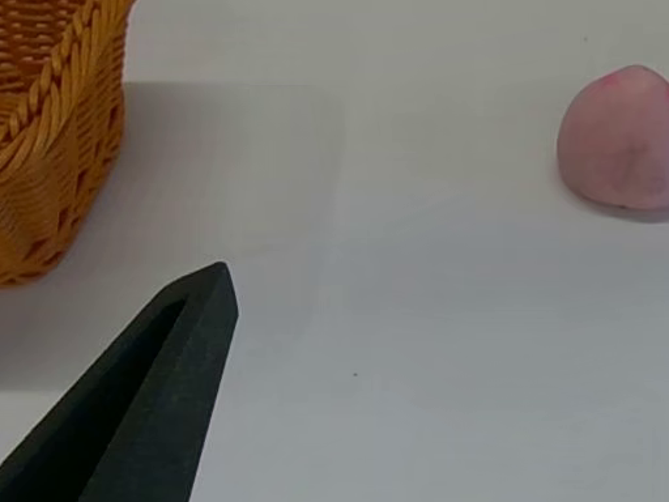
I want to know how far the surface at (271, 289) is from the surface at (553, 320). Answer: around 11.4 centimeters
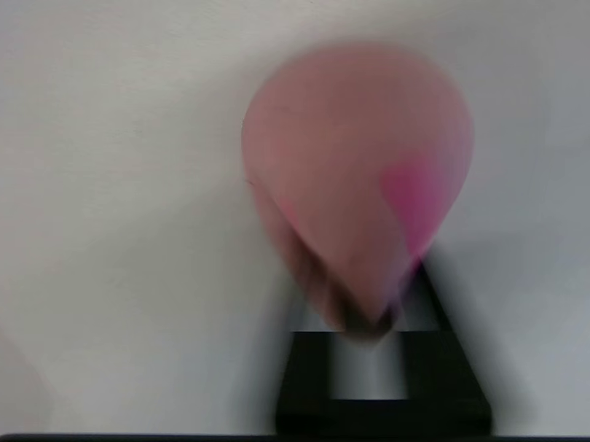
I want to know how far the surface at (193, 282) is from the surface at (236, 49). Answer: around 9.2 centimeters
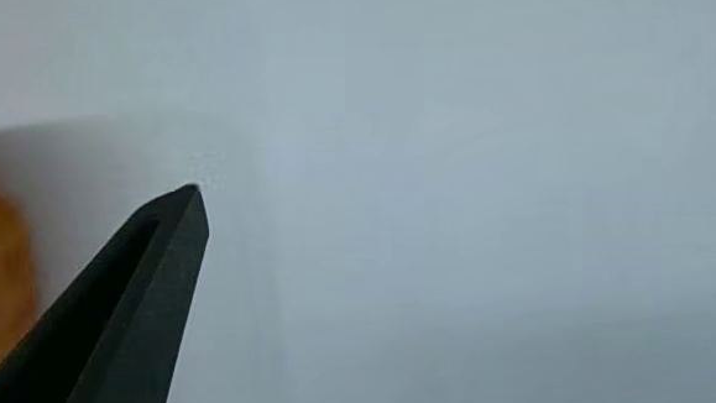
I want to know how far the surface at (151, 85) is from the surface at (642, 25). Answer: around 20.2 centimeters
